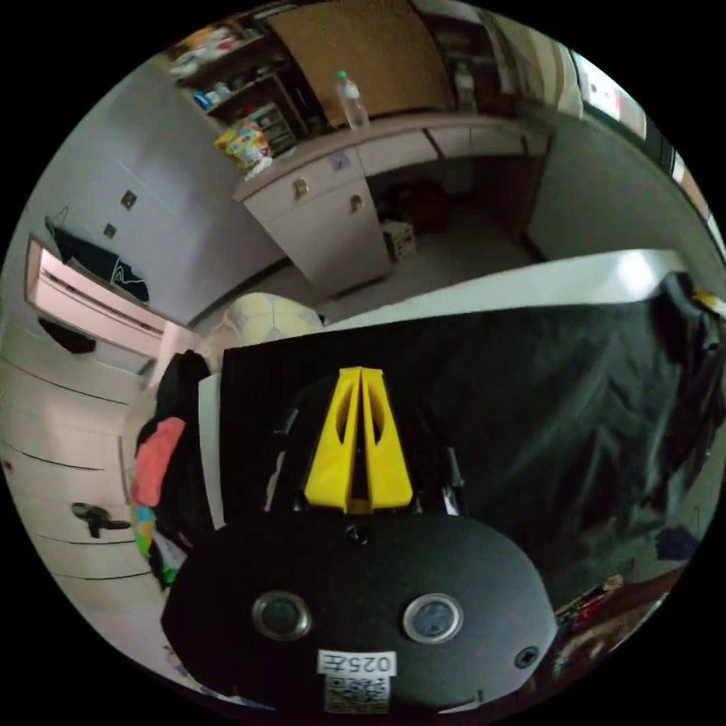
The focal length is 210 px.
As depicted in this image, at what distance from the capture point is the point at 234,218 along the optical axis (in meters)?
1.060

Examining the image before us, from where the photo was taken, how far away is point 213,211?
94.4 centimetres

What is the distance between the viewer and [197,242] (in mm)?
1083

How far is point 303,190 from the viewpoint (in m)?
0.652

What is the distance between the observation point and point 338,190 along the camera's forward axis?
2.269ft

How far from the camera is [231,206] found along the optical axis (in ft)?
3.189

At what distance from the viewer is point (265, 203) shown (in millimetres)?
650

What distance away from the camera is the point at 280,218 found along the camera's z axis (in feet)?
2.412
